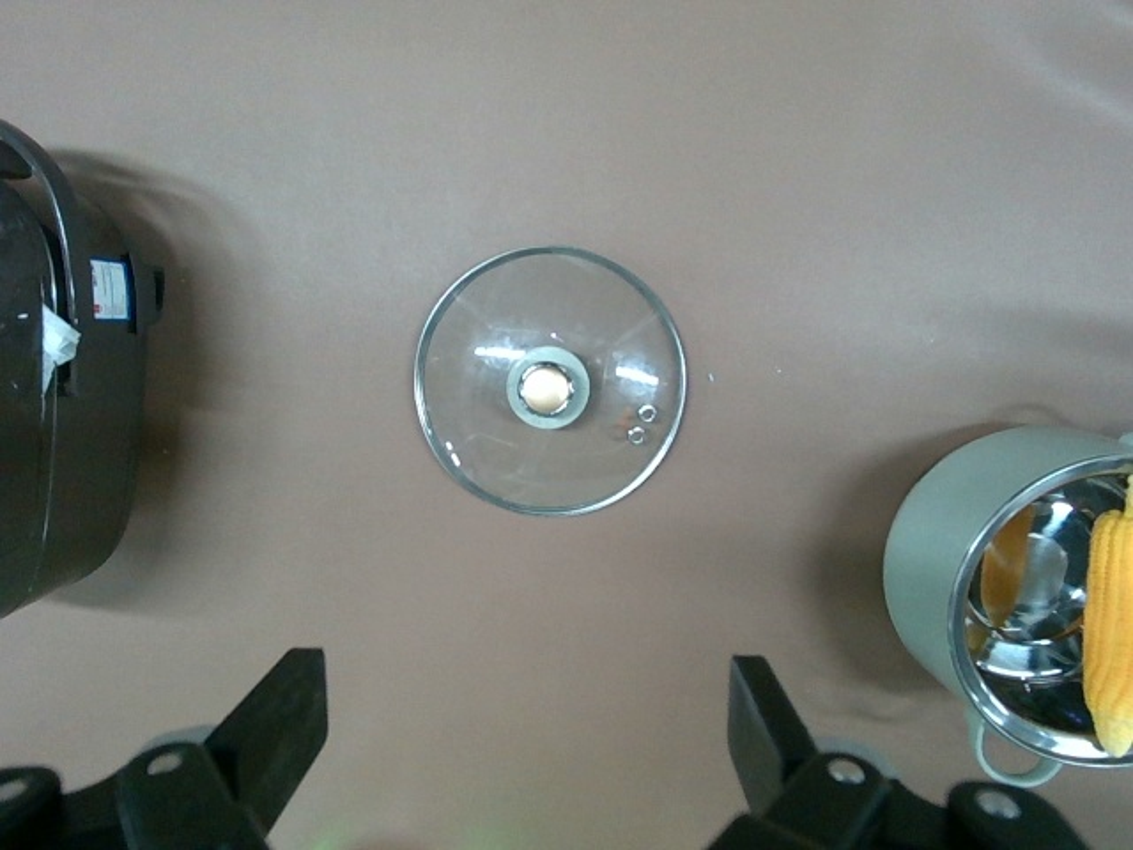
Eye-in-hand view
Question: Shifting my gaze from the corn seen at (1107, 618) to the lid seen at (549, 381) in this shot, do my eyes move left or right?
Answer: left

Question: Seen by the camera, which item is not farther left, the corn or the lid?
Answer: the corn

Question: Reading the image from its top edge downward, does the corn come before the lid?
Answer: no

